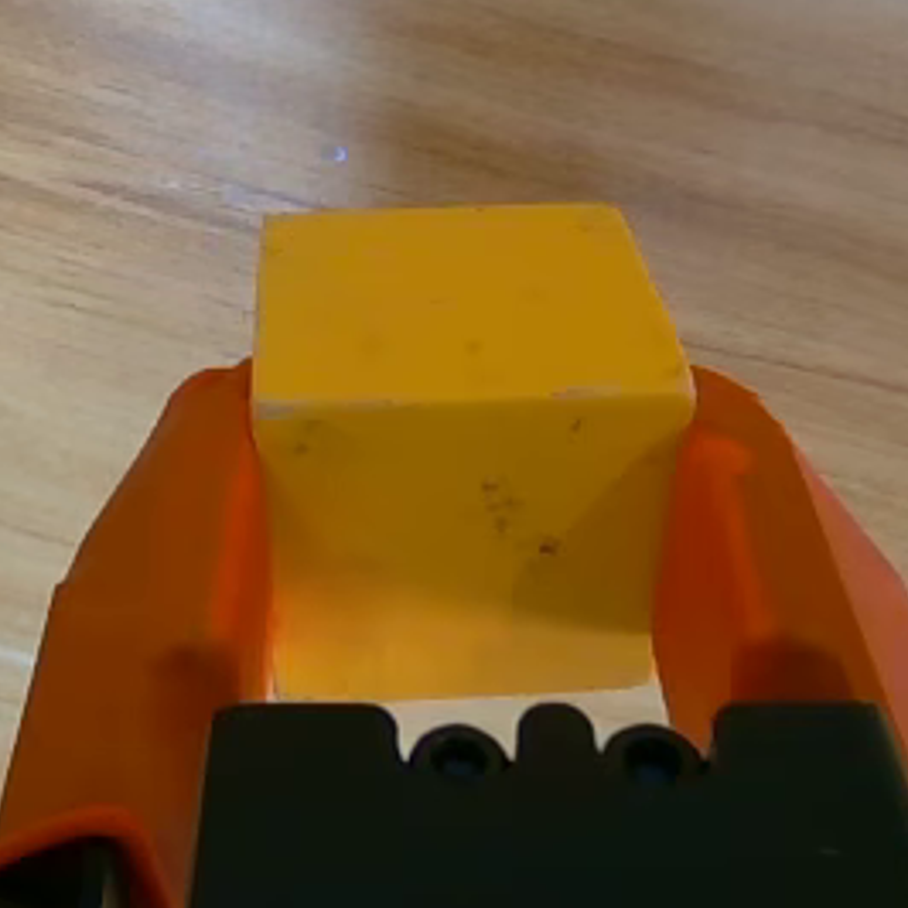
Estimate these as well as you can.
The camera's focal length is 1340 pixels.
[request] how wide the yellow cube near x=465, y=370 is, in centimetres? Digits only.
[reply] 3.9
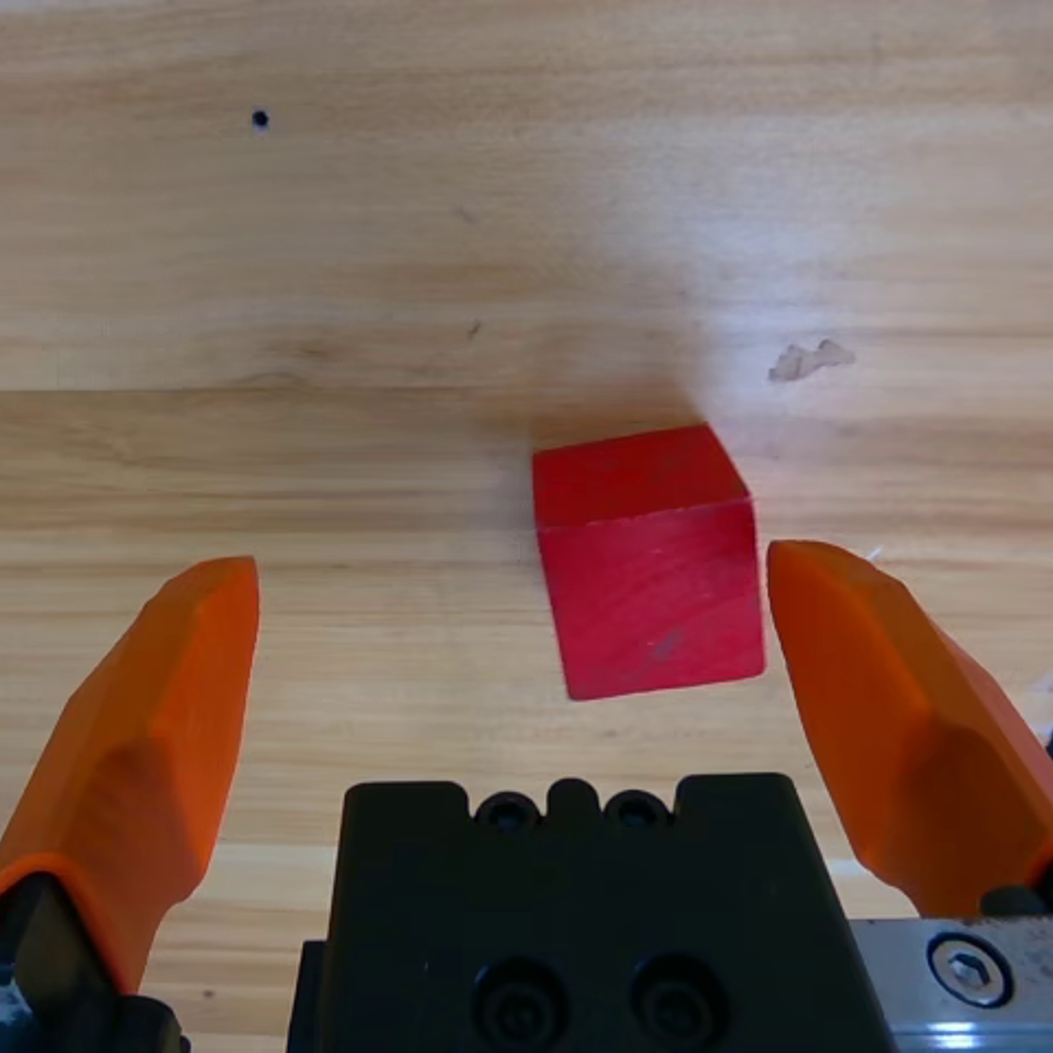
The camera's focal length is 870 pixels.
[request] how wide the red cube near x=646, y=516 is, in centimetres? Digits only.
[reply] 3.8
